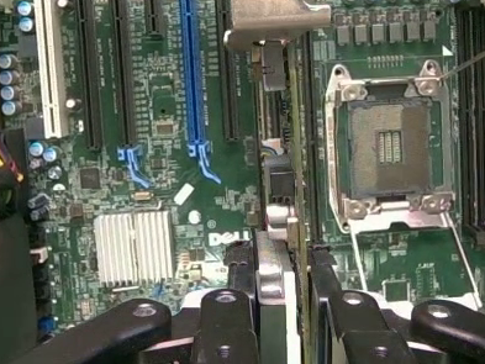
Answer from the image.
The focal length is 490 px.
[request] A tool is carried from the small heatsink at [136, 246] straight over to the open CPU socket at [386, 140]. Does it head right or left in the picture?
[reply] right
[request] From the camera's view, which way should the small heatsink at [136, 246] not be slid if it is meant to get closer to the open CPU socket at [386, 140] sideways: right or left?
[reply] left
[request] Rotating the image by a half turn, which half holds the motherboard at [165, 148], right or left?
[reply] right
